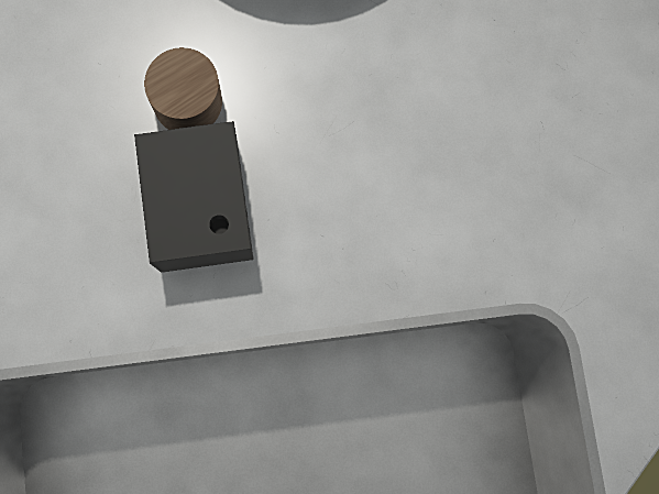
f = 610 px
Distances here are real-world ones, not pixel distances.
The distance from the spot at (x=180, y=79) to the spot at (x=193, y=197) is 7.1 cm.
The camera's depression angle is 78°.
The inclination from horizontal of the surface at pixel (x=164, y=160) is 0°.
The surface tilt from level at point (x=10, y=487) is 90°.
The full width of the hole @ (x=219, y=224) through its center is 1.0 cm.
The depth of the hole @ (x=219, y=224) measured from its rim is 0.9 cm.
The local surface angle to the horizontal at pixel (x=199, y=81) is 0°.
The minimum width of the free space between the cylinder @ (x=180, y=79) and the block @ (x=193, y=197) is 0.9 cm.
